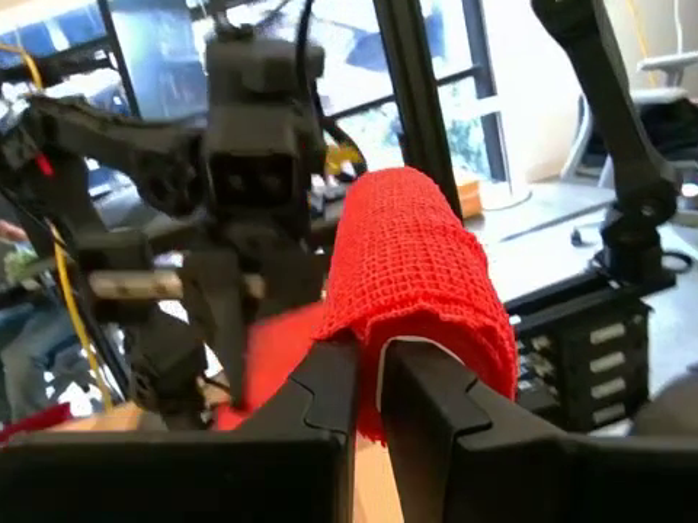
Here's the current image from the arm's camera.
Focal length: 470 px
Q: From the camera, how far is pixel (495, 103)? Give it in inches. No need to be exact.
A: Roughly 122in from the viewpoint.
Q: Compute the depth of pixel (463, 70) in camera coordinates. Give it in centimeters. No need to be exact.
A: I'd estimate 322cm.
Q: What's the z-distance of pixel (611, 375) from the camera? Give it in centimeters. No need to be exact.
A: About 63cm.
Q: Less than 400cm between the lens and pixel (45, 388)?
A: Yes
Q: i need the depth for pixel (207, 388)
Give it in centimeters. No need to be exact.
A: About 55cm from the camera.
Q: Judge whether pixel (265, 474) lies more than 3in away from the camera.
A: No
